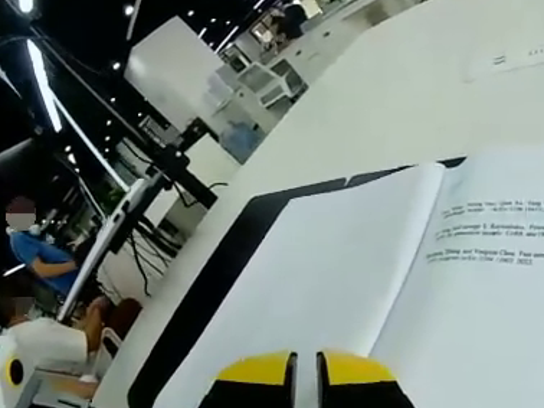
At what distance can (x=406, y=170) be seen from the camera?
20.1cm

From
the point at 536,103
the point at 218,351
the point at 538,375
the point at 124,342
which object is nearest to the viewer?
the point at 538,375

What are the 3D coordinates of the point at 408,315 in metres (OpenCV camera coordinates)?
(0.062, 0.051, 0.124)

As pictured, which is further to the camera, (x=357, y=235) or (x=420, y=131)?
(x=420, y=131)

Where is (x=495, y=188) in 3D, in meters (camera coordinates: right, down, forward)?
(0.116, -0.010, 0.127)

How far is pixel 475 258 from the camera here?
0.114m

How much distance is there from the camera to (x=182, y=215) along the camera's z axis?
1.840m

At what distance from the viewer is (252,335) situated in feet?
0.678

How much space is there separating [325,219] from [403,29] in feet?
1.790

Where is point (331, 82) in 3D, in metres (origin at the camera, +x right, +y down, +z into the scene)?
(0.121, -0.256, 0.596)

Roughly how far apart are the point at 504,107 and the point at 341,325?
0.648ft

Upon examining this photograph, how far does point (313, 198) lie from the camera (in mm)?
291

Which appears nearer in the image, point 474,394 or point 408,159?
point 474,394

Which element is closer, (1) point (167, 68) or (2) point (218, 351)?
(2) point (218, 351)

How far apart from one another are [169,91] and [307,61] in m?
2.424

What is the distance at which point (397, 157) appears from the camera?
0.771 feet

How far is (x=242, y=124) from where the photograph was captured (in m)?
4.071

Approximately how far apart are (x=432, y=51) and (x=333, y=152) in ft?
0.716

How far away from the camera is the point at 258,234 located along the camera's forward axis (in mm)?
328

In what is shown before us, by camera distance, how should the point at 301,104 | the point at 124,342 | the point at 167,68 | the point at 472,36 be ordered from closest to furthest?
the point at 472,36
the point at 124,342
the point at 301,104
the point at 167,68

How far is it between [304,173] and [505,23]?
13.30 inches

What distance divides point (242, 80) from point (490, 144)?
11.160ft

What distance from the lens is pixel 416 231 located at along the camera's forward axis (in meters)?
0.155
